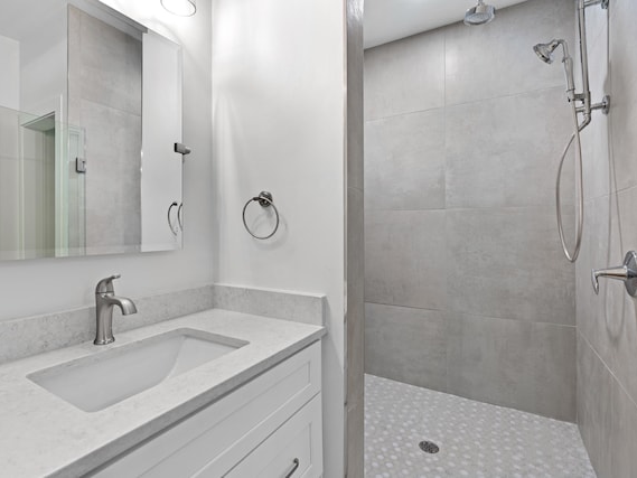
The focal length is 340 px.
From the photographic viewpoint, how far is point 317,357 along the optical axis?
3.81 ft

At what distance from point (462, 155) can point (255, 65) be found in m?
1.49

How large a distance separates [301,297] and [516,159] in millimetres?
1663

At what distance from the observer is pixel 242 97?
4.62 ft

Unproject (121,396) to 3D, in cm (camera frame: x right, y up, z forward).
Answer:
(-57, -46, 95)

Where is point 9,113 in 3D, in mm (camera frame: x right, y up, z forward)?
(-833, 338, 873)

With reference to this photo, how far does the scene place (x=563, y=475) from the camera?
161 cm

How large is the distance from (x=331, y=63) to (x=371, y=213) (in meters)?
1.46

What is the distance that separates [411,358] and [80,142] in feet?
7.59

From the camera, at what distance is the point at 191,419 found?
2.28ft

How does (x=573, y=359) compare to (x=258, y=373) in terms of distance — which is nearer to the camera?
(x=258, y=373)

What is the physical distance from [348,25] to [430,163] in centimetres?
134

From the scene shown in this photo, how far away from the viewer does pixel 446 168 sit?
7.53ft

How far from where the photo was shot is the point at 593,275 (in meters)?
1.27

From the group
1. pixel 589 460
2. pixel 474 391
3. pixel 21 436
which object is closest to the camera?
pixel 21 436

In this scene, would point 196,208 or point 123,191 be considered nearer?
point 123,191

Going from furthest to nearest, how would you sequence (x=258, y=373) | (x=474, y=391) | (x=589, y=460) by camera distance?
(x=474, y=391), (x=589, y=460), (x=258, y=373)

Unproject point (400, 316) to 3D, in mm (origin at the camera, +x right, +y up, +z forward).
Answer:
(586, -559, 2481)

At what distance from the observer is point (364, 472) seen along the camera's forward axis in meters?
1.54

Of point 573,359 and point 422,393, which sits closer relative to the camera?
point 573,359

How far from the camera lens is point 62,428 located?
0.57 metres

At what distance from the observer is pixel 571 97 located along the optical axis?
146 cm

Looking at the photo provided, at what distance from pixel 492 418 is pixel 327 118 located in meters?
1.99
